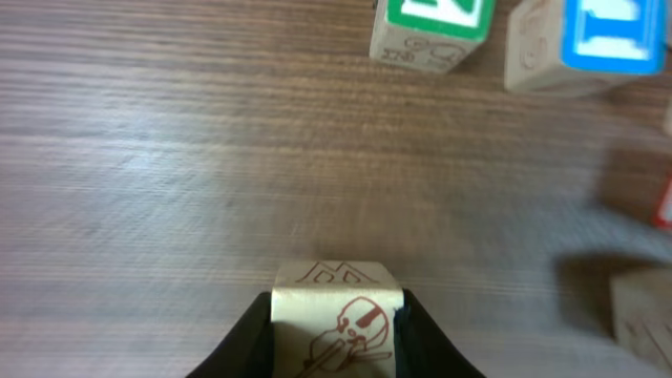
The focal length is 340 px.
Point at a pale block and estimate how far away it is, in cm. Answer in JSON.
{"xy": [337, 297], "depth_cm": 7.9}
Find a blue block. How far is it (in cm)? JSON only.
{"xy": [614, 27], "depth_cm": 9.7}
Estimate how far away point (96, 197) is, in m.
0.124
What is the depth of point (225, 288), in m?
0.127
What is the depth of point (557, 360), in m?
0.133
